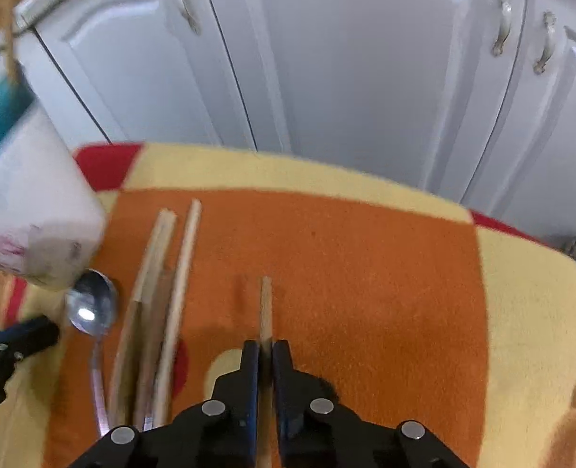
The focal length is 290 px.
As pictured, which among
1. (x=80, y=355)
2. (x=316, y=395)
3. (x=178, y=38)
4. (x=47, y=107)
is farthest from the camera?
(x=47, y=107)

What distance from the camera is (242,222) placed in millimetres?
176

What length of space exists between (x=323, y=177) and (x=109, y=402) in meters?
0.189

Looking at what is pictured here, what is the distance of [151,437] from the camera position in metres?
0.054

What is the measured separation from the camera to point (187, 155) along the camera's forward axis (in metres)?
0.223

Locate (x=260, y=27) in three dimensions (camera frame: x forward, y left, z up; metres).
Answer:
(0.362, 0.031, 0.319)

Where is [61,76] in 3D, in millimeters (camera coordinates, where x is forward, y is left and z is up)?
(476, 528, 418)

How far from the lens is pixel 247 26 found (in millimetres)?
364

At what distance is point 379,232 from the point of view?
0.526 ft

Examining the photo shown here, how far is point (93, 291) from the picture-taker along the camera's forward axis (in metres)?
0.143

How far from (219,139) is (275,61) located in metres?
0.249

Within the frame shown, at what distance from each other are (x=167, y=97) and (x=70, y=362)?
0.552 m

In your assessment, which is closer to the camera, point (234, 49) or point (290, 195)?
point (290, 195)

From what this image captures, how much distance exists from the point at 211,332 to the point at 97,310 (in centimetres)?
7.2

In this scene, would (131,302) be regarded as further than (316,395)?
Yes

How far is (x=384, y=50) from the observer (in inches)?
13.54

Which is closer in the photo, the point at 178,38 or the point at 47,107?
the point at 178,38

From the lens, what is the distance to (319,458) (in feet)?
0.186

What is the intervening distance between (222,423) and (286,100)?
19.97 inches

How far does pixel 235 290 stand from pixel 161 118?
591 millimetres

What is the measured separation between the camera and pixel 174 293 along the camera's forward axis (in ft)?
0.493

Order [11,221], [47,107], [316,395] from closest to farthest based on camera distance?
[316,395]
[11,221]
[47,107]

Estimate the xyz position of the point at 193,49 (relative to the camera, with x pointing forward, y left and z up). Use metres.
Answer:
(0.416, 0.150, 0.329)
